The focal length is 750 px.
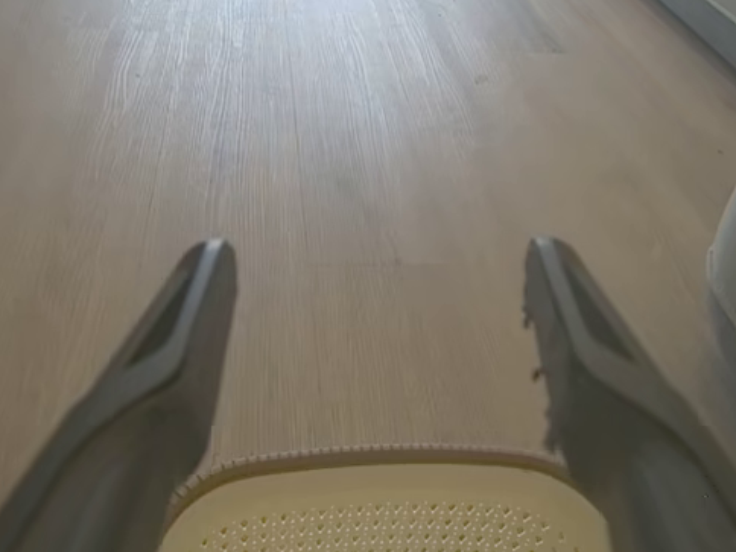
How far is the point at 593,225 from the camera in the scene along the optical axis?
936 millimetres

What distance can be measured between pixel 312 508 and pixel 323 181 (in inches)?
20.83

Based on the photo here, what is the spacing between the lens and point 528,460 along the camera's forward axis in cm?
48.7

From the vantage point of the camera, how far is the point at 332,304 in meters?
0.793

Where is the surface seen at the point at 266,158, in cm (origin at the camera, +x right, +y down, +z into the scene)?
(-13.6, -15.7, 98.6)

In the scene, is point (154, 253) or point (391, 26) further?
point (391, 26)

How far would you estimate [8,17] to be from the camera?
1221mm

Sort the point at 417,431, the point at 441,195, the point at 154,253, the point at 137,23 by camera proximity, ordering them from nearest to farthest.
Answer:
the point at 417,431
the point at 154,253
the point at 441,195
the point at 137,23

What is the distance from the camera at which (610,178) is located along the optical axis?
102.4cm

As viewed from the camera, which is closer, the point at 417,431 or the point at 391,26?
the point at 417,431

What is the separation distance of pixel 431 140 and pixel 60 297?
53.8 cm

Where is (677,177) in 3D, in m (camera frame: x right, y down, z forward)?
(0.448, -0.143, 1.047)

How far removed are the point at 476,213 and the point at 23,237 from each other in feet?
1.734

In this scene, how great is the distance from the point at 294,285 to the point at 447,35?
2.380 feet

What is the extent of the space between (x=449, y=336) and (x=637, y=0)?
1.168 m

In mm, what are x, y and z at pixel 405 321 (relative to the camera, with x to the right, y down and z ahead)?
(38, 46, 784)

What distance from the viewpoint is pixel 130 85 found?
1.093 meters

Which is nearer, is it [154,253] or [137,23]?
[154,253]

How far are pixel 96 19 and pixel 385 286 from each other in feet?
2.588

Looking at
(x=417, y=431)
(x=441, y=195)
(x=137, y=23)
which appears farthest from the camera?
(x=137, y=23)

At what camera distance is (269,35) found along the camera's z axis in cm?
126.1

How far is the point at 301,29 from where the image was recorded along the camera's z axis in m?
1.290

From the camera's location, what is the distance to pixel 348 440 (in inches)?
26.42
